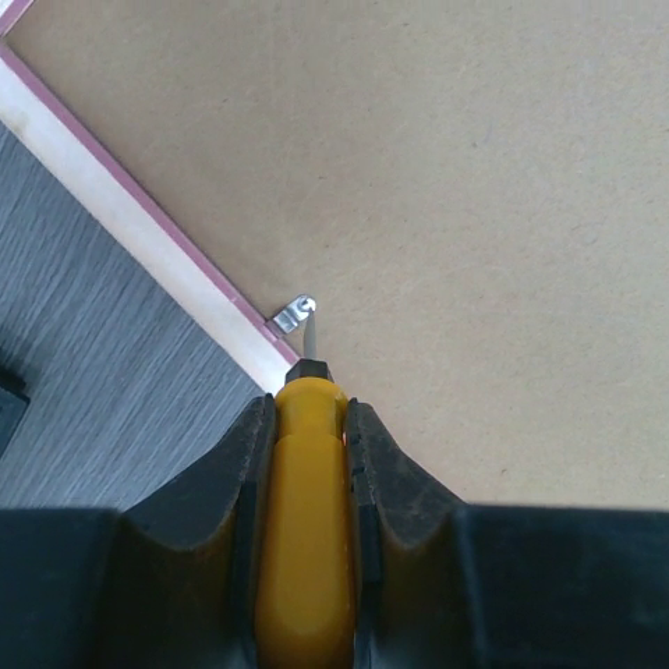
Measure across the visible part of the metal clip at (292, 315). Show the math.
Physical span ≈ 1.7 cm
Edge pixels: (278, 328), (312, 298)
Apparent span = sqrt((312 - 278)^2 + (328 - 298)^2) = 45 px
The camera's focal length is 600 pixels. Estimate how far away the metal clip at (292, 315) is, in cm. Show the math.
Depth = focal length * physical span / apparent span = 600 * 1.7 / 45 = 22.7 cm
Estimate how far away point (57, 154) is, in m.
0.202
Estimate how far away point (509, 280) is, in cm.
21.0
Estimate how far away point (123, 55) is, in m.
0.188
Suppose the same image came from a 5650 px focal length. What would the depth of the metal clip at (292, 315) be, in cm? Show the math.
Depth = focal length * physical span / apparent span = 5650 * 1.7 / 45 = 213.4 cm
